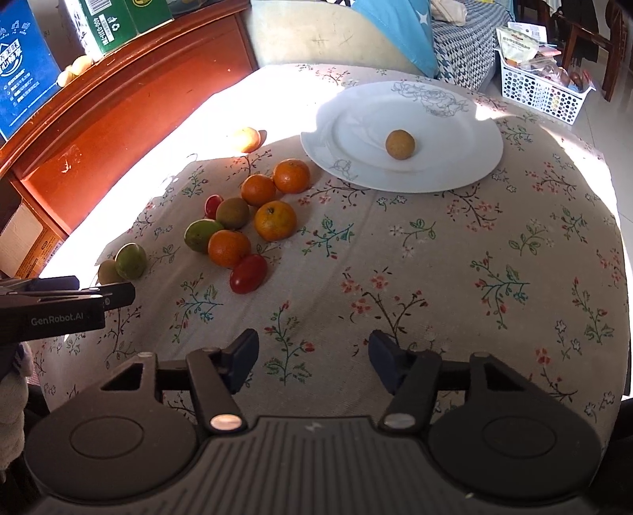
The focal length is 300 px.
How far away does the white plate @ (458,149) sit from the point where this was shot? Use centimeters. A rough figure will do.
Approx. 24cm.

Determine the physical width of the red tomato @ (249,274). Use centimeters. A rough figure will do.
Approx. 2cm.

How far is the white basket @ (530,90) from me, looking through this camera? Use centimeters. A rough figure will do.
Approx. 75cm.

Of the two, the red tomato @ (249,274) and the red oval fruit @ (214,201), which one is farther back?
The red oval fruit.

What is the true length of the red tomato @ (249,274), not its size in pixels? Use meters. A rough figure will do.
Approx. 0.03m.

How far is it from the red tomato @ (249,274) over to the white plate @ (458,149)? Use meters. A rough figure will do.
Approx. 0.22m.

